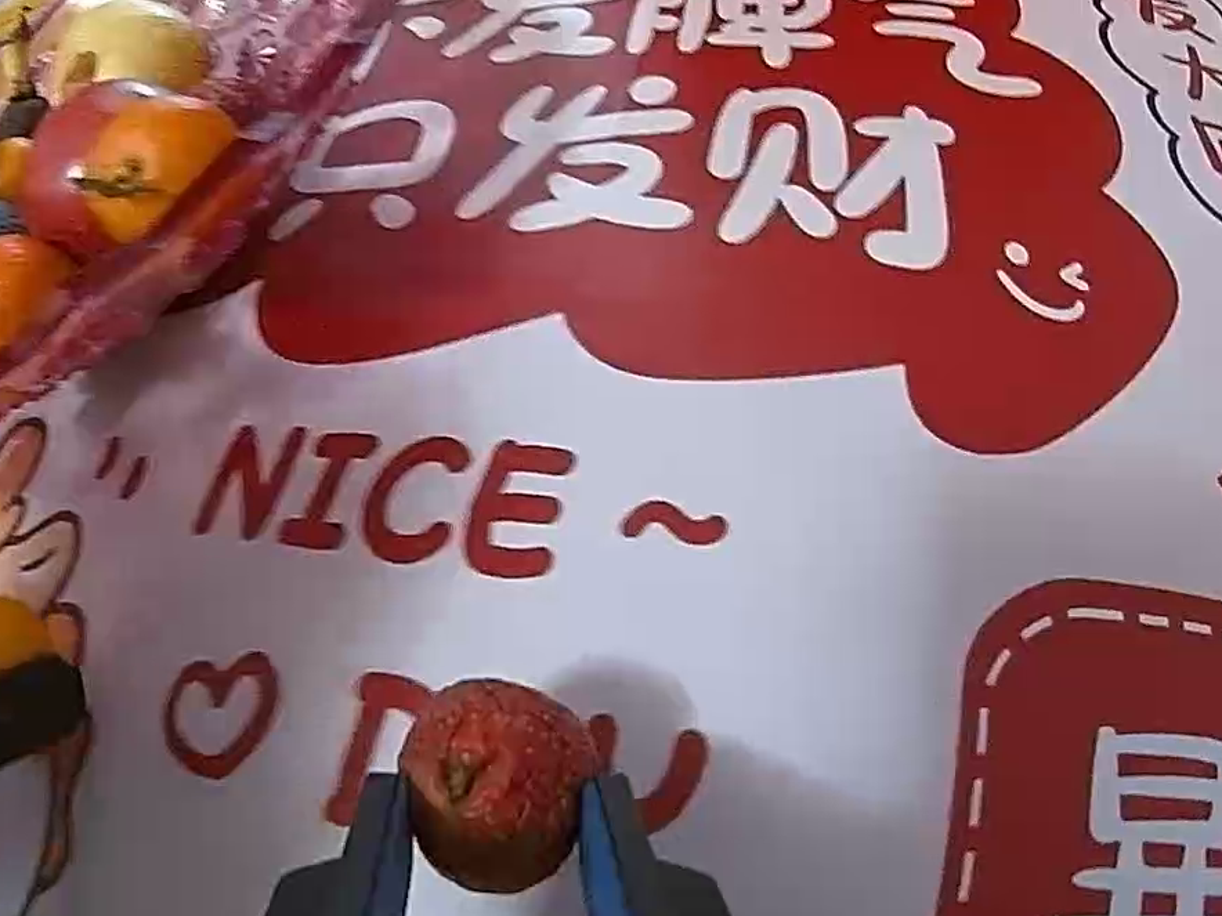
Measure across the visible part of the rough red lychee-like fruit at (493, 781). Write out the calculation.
True size ≈ 3.1 cm
Endpoints: (455, 883), (529, 686)
Size in pixels = √((529 - 455)² + (883 - 686)²) = 210 px
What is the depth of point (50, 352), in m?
0.154
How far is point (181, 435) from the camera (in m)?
0.216
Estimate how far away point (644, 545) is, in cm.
16.8
